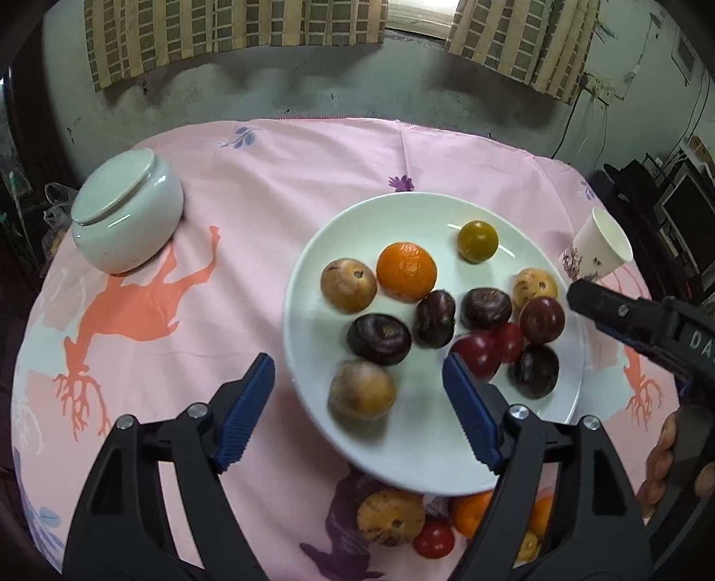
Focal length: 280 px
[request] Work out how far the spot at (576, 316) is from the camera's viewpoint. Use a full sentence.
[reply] Looking through the camera, the spot at (576, 316) is about 19.5 cm away.
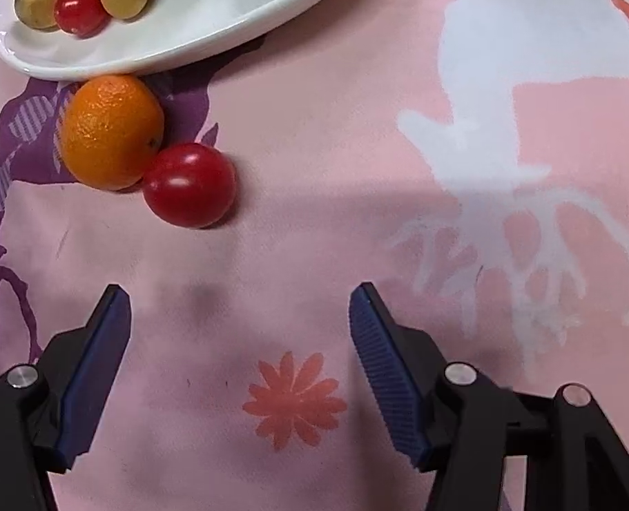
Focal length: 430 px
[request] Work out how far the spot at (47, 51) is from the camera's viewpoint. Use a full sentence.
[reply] Looking through the camera, the spot at (47, 51) is about 17.3 cm away.
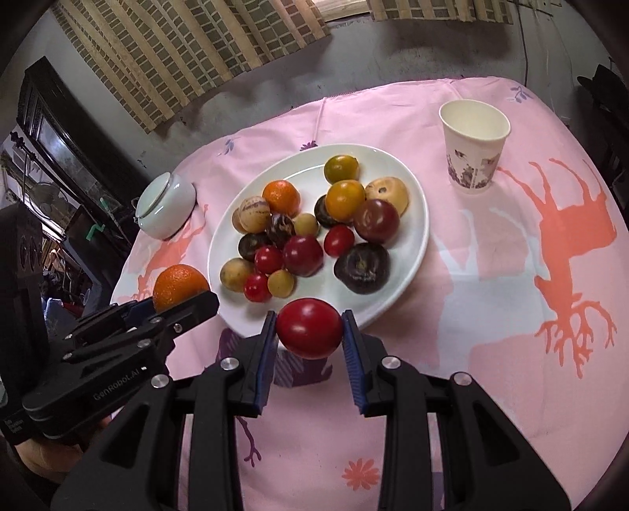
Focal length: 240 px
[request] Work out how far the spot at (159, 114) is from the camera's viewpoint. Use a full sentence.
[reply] Looking through the camera, the spot at (159, 114) is about 78.6 cm away.
